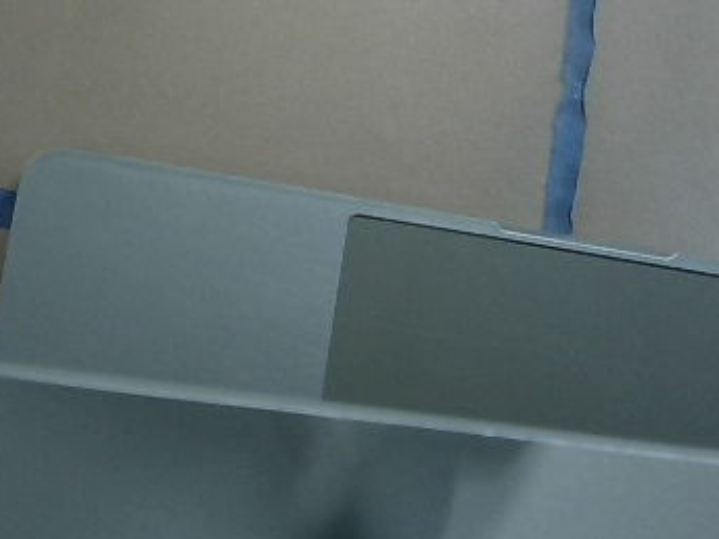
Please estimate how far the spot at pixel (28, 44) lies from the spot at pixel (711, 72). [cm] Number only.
19.9
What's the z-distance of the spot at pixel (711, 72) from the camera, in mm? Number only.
297
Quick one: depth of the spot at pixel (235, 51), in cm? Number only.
26.0
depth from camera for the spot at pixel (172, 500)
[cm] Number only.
17.1
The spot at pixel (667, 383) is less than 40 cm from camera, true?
Yes.
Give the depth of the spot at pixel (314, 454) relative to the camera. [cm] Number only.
17.3
